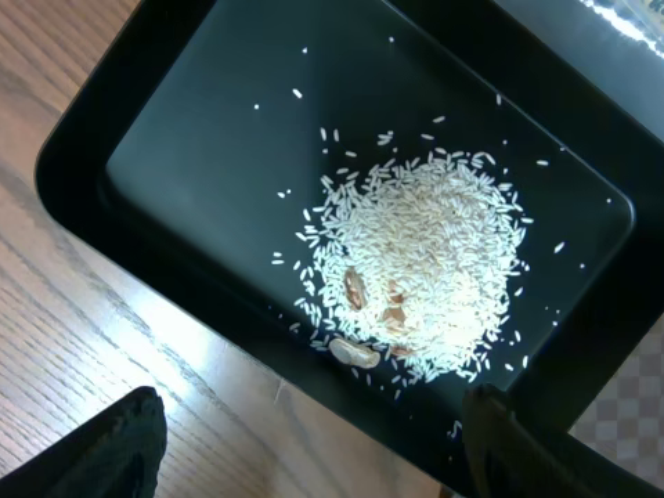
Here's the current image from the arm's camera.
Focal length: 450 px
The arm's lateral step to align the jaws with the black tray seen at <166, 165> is 7.3 cm left.
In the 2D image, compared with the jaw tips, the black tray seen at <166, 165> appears higher.
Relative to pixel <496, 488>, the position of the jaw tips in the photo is higher.
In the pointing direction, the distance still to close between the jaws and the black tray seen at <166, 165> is 15.3 cm.
